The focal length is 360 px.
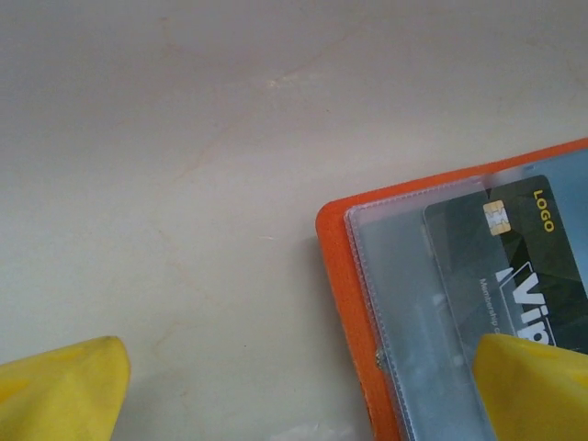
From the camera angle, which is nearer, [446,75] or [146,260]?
[146,260]

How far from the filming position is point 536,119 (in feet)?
0.485

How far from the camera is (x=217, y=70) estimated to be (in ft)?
0.440

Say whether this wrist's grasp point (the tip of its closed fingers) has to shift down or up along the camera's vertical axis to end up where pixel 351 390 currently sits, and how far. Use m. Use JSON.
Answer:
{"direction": "down", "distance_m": 0.025}

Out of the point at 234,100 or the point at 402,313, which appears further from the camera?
the point at 234,100

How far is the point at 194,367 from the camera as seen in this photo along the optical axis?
4.78 inches

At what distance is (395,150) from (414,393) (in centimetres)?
8.5

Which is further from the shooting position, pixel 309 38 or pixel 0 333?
pixel 309 38

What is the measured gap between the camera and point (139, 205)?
0.411 feet

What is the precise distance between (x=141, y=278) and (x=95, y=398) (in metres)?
0.047

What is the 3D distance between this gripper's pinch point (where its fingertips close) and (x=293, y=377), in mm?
37

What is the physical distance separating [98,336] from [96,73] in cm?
9.2

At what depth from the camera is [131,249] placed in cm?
12.3

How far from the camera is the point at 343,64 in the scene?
0.461 feet

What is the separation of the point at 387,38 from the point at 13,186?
148 millimetres

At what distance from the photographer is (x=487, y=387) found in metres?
0.088

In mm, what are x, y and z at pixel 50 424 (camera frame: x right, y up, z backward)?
(-46, -39, -67)

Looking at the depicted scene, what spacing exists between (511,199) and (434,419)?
0.252 ft

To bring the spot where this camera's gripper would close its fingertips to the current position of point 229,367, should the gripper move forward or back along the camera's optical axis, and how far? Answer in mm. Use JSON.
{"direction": "forward", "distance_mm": 29}

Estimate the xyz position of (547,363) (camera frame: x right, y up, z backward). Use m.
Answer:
(0.051, -0.029, -0.072)

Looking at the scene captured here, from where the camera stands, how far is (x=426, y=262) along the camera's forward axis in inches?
4.48

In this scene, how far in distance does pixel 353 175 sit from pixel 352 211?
0.028 metres

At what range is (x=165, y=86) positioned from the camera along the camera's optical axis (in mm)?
131

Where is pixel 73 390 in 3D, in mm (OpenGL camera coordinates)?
(-46, -35, -74)

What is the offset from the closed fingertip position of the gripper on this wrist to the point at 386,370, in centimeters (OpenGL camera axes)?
(2.6, -1.0, -1.4)
